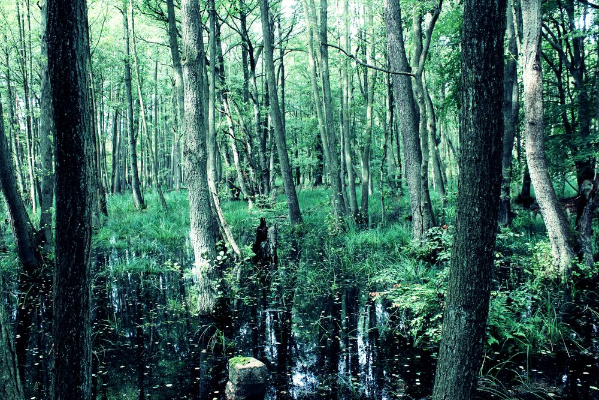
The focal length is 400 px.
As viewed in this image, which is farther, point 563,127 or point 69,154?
point 563,127

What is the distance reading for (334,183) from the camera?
1224cm

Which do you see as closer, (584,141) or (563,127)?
(584,141)

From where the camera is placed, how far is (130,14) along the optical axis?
645 inches

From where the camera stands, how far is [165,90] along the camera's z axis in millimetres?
27078

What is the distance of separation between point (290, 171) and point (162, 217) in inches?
209

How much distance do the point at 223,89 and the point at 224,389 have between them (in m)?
12.7

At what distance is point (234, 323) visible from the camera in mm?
6211

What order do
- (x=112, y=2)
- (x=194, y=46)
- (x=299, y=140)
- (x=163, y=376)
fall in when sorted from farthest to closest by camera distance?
(x=299, y=140) > (x=112, y=2) > (x=194, y=46) > (x=163, y=376)

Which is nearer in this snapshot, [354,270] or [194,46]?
[194,46]

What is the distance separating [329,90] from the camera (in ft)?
39.8

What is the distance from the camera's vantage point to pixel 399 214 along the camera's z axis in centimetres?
1548

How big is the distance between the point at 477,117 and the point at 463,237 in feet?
2.76

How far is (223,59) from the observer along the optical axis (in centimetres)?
1752

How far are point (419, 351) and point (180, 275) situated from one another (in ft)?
18.5

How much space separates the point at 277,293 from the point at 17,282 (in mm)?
5620

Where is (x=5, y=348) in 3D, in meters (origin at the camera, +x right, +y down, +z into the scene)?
(-1.74, 0.88, 2.36)

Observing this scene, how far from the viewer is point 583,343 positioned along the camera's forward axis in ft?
16.2

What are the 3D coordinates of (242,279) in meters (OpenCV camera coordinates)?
(-1.20, 1.66, 8.37)

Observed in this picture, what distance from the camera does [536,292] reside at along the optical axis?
6.55 metres

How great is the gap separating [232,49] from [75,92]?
83.0ft

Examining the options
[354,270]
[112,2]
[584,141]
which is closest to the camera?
[354,270]

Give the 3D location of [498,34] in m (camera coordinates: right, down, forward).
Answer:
(1.33, -1.10, 2.66)
